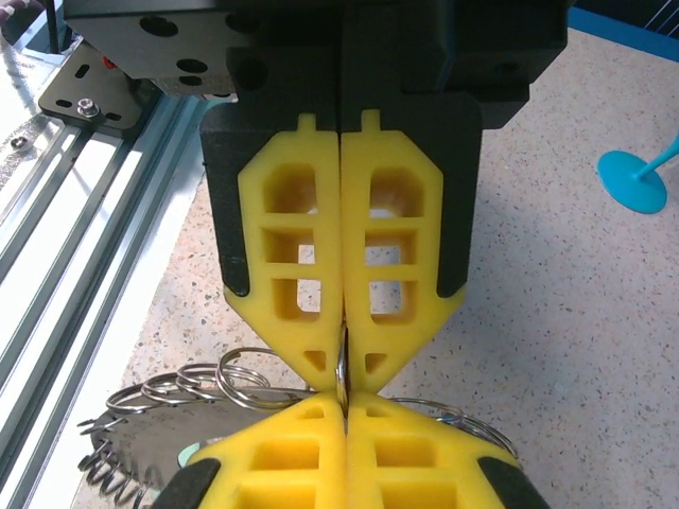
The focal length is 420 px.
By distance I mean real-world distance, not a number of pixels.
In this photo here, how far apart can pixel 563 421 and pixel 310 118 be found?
291 mm

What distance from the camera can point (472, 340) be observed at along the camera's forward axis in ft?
0.96

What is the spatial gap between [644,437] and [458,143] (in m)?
0.32

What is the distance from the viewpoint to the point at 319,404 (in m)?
0.08

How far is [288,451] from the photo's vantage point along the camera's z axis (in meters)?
0.07

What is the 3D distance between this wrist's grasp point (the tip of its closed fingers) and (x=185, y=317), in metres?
0.19

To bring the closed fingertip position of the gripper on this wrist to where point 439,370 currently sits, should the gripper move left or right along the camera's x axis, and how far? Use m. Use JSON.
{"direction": "right", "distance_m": 0.064}

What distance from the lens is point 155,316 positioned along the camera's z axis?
254mm

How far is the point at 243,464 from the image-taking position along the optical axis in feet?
0.20

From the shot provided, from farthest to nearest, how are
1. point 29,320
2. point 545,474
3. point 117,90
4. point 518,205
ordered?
point 518,205, point 117,90, point 545,474, point 29,320

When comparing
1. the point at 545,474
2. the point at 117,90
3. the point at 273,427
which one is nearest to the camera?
the point at 273,427

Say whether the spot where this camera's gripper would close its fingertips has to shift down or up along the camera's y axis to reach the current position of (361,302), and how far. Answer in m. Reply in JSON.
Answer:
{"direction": "up", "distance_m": 0.025}

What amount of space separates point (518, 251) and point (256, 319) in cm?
29.6

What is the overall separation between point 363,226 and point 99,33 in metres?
0.06

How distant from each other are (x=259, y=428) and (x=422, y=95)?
2.58 inches

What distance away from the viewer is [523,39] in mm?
91

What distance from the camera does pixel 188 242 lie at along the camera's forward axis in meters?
0.28

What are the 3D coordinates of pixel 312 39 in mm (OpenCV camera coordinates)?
(-5, -42, 79)

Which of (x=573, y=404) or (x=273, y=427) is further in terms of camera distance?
(x=573, y=404)

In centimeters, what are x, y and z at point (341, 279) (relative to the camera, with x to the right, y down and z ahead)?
(0.0, 0.4, 8.6)

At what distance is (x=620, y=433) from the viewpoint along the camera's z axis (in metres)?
0.28

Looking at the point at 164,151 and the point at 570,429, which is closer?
the point at 570,429

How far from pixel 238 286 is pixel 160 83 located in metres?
0.06

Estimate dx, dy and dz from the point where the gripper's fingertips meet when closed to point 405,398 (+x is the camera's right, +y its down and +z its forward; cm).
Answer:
(3.9, 5.3, 16.8)

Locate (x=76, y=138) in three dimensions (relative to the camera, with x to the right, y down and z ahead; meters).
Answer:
(-0.192, -0.087, 0.298)

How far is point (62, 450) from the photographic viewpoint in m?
0.21

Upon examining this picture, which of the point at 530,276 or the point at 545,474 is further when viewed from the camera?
the point at 530,276
